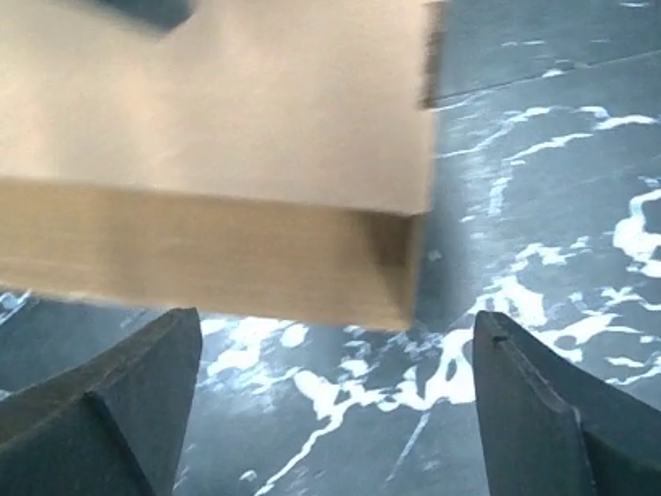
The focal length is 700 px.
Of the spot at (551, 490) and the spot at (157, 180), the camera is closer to the spot at (551, 490).
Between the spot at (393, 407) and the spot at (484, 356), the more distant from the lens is the spot at (393, 407).
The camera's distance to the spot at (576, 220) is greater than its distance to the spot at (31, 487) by 17.1 centimeters.
